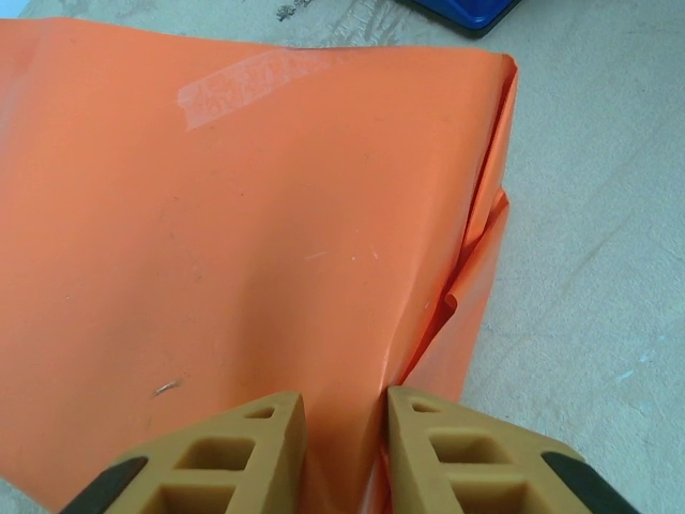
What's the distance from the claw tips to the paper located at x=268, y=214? 4.9 centimetres
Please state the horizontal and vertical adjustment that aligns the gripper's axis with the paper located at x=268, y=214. 1.8 centimetres to the left, 3.5 centimetres up
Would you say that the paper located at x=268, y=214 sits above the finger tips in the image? yes
